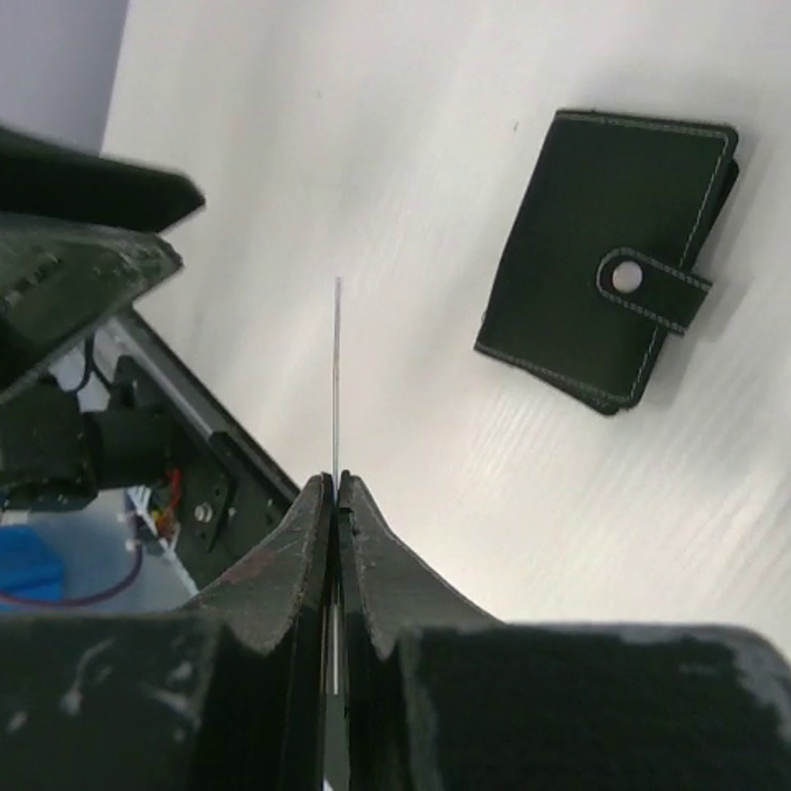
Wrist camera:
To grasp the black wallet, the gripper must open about 8.2 centimeters.
